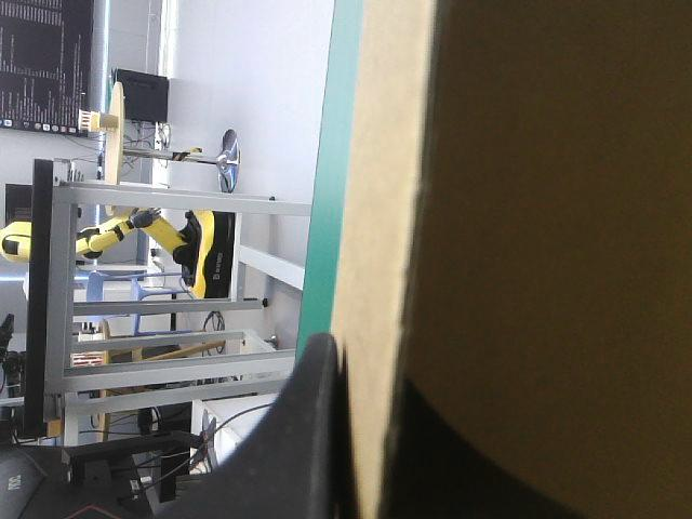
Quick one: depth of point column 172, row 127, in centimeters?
Around 455 cm

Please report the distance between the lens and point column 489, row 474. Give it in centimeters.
Around 7 cm

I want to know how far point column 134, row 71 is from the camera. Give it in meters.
Around 4.30 m

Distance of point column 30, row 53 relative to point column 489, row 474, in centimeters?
Around 473 cm

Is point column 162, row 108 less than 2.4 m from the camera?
No

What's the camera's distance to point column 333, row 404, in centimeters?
Around 9 cm

